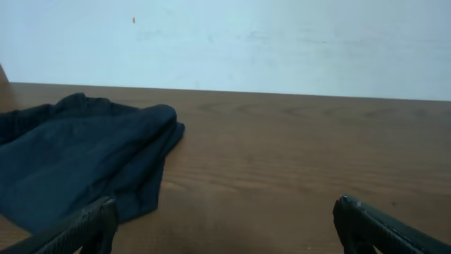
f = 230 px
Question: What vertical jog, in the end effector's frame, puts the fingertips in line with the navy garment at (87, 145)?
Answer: It's 87 millimeters down.

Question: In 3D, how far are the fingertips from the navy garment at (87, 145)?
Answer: About 288 millimeters straight-line.

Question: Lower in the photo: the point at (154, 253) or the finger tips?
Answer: In the photo, the point at (154, 253) appears lower than the finger tips.

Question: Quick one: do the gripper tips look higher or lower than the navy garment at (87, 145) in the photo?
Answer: In the photo, the gripper tips appear lower than the navy garment at (87, 145).

